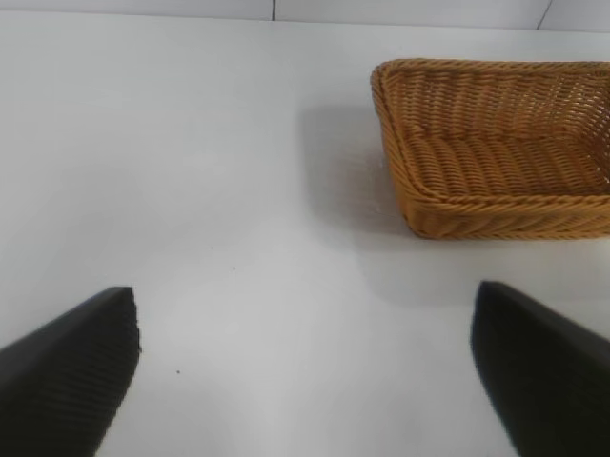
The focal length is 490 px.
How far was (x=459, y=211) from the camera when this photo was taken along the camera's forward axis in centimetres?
37.6

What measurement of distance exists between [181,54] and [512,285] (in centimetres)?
46.0

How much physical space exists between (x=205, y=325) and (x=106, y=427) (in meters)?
0.292

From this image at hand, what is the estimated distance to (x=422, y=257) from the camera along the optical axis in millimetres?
457

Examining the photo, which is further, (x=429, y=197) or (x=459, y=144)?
(x=459, y=144)

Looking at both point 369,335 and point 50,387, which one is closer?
point 50,387

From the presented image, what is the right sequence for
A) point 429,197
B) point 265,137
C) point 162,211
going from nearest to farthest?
1. point 429,197
2. point 162,211
3. point 265,137

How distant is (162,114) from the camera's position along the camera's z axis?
541 mm

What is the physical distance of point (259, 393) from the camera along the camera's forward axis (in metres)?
0.366

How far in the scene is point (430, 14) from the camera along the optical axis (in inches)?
27.49

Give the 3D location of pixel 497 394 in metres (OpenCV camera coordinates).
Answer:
(0.042, 0.041, 0.113)

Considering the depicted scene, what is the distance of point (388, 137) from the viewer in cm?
44.1

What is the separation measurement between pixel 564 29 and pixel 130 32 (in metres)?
0.617

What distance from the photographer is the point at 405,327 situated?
411 mm

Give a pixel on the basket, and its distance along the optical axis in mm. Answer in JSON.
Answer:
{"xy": [496, 204], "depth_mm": 384}

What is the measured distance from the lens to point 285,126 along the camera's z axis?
549 millimetres

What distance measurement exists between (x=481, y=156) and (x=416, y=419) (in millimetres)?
286

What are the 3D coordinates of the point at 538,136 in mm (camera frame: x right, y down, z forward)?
(258, -90, 564)
